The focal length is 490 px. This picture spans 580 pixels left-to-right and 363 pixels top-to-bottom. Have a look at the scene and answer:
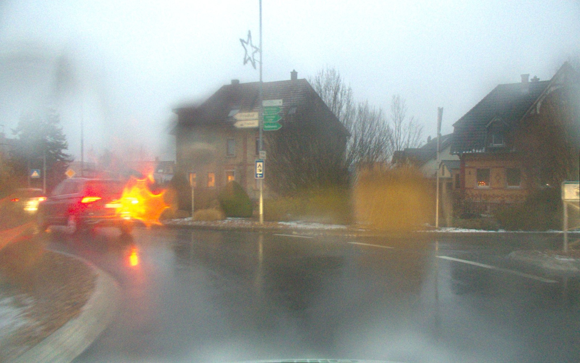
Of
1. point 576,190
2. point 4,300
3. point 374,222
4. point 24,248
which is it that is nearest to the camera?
point 4,300

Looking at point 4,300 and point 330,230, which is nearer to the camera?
point 4,300

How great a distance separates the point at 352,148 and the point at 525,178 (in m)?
7.96

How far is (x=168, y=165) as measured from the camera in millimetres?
21458

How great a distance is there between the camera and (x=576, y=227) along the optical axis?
1897cm

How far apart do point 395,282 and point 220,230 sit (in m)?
6.17

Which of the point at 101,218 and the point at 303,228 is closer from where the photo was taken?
the point at 101,218

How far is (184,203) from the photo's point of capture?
2332 centimetres

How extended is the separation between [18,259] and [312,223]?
39.8 feet

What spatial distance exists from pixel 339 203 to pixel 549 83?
11.1 m

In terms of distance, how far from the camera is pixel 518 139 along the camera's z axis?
71.9ft

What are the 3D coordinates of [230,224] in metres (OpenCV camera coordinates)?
(-2.33, 1.58, 17.76)

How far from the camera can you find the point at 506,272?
878cm

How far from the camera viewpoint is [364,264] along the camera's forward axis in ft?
53.6

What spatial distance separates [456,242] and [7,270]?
12.7 m

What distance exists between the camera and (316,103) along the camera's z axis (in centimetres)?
2405

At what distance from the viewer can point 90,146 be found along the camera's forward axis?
3760 centimetres

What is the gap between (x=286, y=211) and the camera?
20.0m

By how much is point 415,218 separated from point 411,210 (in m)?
0.37

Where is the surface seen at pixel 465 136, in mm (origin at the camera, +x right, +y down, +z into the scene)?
(13296, -3090, 37858)

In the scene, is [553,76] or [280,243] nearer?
[280,243]

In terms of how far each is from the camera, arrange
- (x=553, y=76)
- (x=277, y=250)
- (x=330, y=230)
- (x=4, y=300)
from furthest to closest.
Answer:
1. (x=553, y=76)
2. (x=277, y=250)
3. (x=330, y=230)
4. (x=4, y=300)

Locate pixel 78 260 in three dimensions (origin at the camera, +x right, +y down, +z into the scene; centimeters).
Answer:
(-376, 136, 849)
